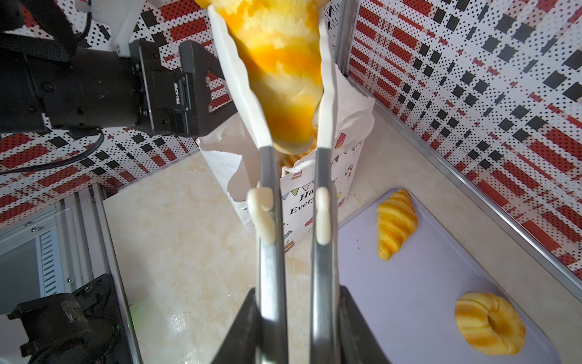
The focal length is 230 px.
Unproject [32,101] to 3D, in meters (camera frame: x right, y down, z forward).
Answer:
(-0.168, -0.049, 0.150)

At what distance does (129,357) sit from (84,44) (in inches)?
18.97

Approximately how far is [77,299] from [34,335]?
174 mm

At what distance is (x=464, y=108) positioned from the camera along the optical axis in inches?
19.19

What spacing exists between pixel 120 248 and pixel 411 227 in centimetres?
59.8

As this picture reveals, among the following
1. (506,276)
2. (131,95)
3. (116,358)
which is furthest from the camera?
(506,276)

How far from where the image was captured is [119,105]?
18.2cm

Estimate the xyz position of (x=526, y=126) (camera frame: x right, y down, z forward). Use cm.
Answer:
(44.2, -9.7, 40.8)

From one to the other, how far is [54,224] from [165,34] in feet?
1.481

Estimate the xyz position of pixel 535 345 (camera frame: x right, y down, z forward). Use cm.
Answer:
(42.0, 26.2, 37.9)

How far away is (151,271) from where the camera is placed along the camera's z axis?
45.7 cm

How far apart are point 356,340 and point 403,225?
428 mm

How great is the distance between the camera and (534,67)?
357 millimetres

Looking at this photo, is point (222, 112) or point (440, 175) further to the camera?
point (440, 175)

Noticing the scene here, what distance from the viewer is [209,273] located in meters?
0.452

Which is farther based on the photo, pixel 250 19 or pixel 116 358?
pixel 116 358

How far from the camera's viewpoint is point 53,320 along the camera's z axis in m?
0.300

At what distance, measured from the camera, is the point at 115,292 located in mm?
438

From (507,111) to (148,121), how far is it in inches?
23.28

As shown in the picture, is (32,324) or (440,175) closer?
(32,324)

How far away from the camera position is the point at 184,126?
0.191m

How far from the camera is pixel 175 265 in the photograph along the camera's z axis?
0.461m

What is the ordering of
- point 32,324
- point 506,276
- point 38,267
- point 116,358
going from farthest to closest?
point 38,267 → point 506,276 → point 116,358 → point 32,324
